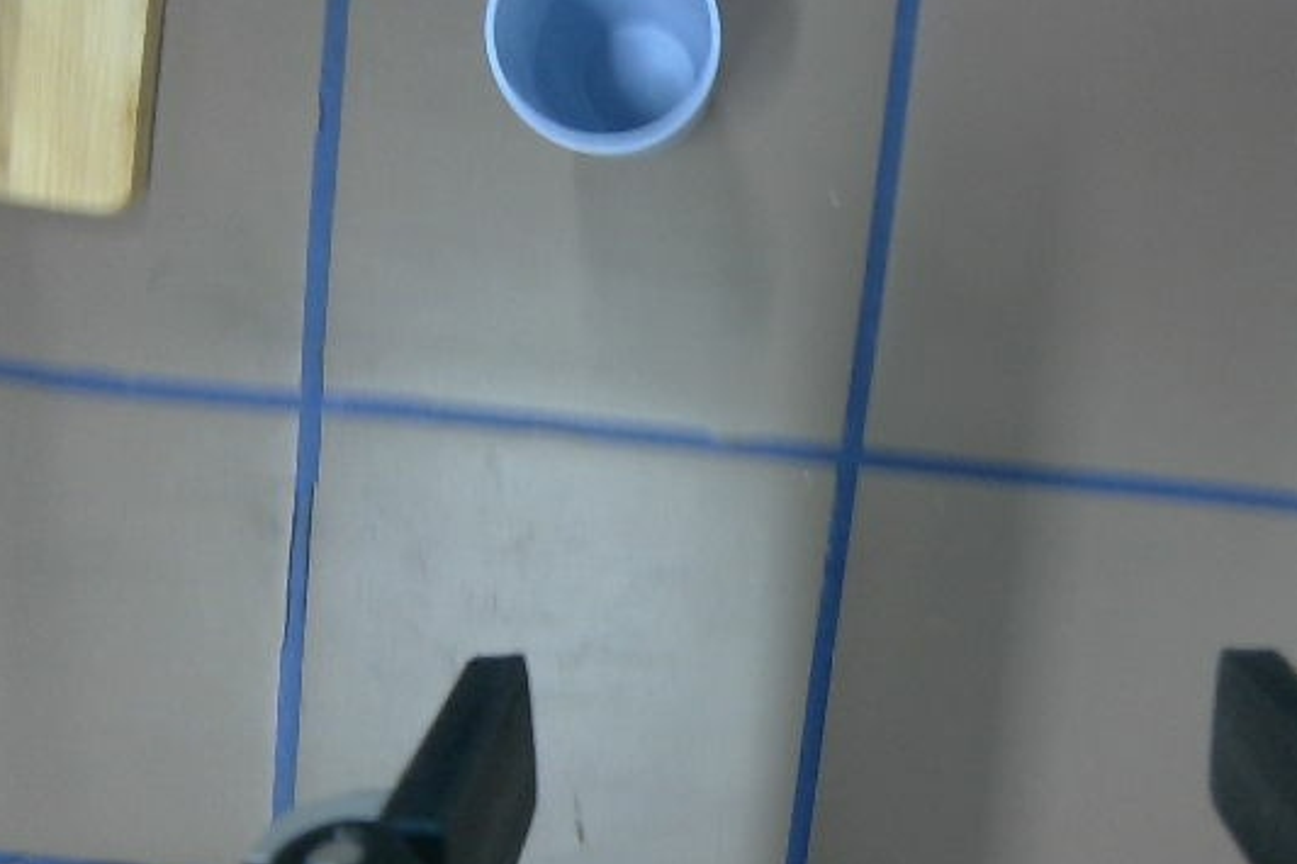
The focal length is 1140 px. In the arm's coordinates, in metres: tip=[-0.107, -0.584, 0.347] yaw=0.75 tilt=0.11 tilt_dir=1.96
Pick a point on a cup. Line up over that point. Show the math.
Cup: at (604, 15)
Going straight down, the gripper lands at: (802, 408)
Gap right in the picture ≈ -0.080 m
Gap up in the picture ≈ 0.166 m
Picture right, in the arm's axes = (cos(yaw), sin(yaw)) = (cos(0.75), sin(0.75)) = (0.732, 0.682)
Picture up, in the arm's axes = (-sin(yaw), cos(yaw)) = (-0.682, 0.732)
Move = gap right × picture right + gap up × picture up = -0.080 × (0.732, 0.682) + 0.166 × (-0.682, 0.732) = (-0.172, 0.067) m
Goal = tip + move = (-0.107, -0.584) + (-0.172, 0.067) = (-0.279, -0.517) m
Distance to move = √((-0.172)² + 0.067²) = 0.185 m
Lined up before moving (within 0.02 m)? 0.185 ≥ 0.02, so no
